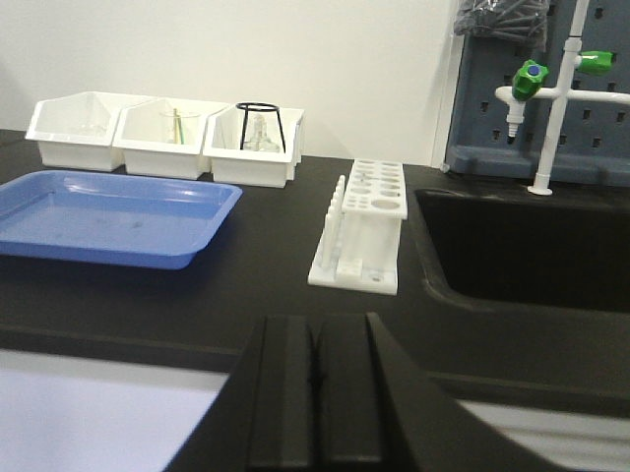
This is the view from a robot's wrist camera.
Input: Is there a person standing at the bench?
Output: No, nobody is in view.
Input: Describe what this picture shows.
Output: A dark lab-style bench holds a blue tray, three white bins and a white rack with holes, beside a black sink with green-handled taps, with the dark gripper in the foreground.
Input: The spot at pixel column 326, row 116 vs the black sink at column 521, row 245, which is nearer the lens?
Output: the black sink at column 521, row 245
Input: Does the spot at pixel column 492, row 65 or the spot at pixel column 241, row 247 sit farther from the camera?
Output: the spot at pixel column 492, row 65
Input: Now find how far the spot at pixel column 241, row 247 is from the black sink at column 521, row 245. (Unit: millimetres)
Output: around 563 mm
Input: What's the depth of the spot at pixel column 624, row 118 in this frame? (Unit: millimetres)
Output: around 1015 mm
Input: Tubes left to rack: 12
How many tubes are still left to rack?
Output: 12 tubes
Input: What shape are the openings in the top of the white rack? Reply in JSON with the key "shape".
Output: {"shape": "round"}
